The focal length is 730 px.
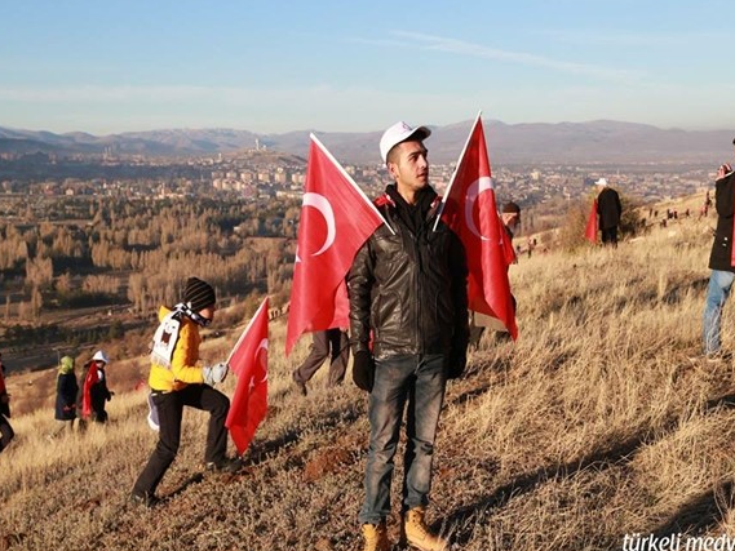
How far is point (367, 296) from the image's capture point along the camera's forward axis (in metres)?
3.85

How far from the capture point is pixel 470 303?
499 cm

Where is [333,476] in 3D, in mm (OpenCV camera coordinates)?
(-245, 1471, 5362)

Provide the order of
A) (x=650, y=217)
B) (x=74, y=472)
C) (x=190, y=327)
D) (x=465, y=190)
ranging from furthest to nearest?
(x=650, y=217), (x=74, y=472), (x=190, y=327), (x=465, y=190)

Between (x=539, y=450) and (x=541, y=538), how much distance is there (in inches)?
52.1

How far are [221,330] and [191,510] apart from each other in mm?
52495

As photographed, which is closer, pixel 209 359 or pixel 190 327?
pixel 190 327

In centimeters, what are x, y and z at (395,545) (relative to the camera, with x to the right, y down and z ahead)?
(16, 154, 420)

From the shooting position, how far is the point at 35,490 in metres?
7.36

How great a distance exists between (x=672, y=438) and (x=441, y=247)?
2.56m

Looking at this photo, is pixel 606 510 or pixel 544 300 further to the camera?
pixel 544 300

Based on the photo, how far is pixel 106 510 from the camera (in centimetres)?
570

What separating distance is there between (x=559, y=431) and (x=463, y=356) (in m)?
1.97

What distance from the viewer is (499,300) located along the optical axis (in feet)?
16.3

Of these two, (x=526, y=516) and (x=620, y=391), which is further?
(x=620, y=391)

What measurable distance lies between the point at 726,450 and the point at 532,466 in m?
1.34

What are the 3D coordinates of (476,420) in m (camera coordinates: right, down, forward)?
(0.88, 1.18, 5.96)

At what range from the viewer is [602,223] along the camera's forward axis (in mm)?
17761

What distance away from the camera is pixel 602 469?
5.01 meters

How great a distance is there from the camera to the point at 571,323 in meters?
8.72

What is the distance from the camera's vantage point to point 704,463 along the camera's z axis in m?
4.72

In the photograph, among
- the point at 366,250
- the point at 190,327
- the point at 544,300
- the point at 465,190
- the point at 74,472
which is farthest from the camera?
the point at 544,300

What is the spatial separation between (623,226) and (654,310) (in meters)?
15.2
